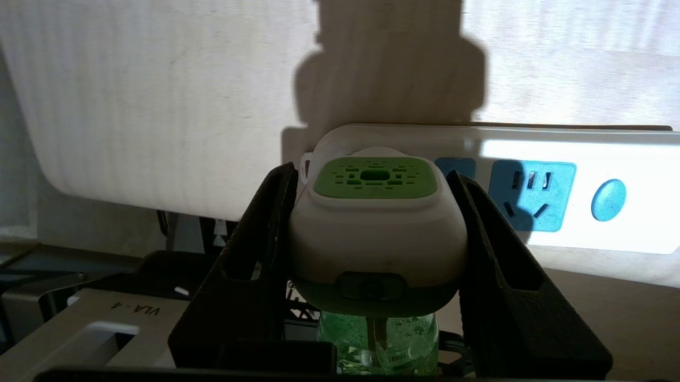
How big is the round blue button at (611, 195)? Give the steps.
Physical size ≈ 2.3 cm
Endpoints: (596, 219), (621, 181)
Size in pixels = √((621 − 596)² + (219 − 181)²) = 45 px
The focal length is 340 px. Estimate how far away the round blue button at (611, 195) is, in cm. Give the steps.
Depth = focal length × physical size / size in pixels = 340 × 2.3 / 45 = 17.4 cm
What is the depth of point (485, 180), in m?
0.18
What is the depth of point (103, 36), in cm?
19.1
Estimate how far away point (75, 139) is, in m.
0.22
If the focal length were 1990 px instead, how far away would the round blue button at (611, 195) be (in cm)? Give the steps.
Depth = focal length × physical size / size in pixels = 1990 × 2.3 / 45 = 101.7 cm
